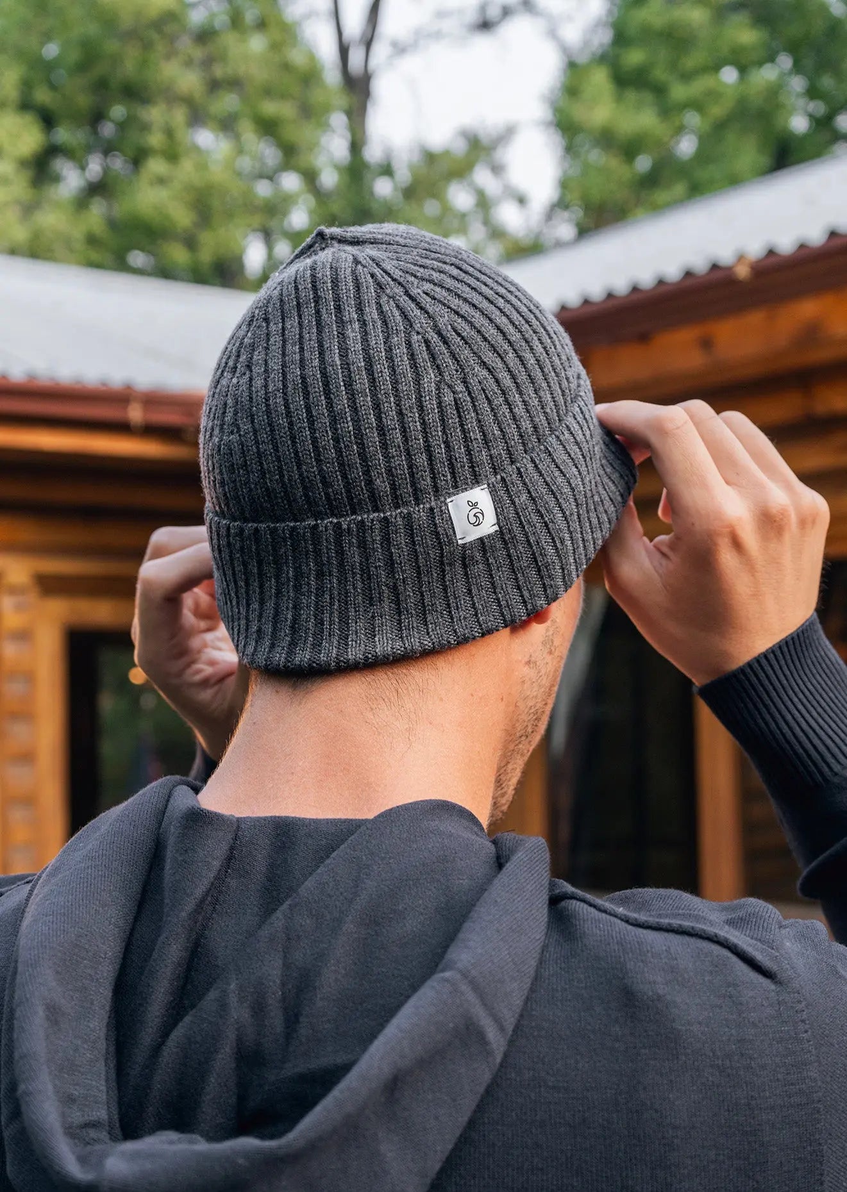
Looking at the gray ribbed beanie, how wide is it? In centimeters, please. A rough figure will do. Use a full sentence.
The width across the gray ribbed beanie works out to 21 centimeters.
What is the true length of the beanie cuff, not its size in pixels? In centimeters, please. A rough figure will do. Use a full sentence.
The object referred to as the beanie cuff is roughly 21 centimeters long.
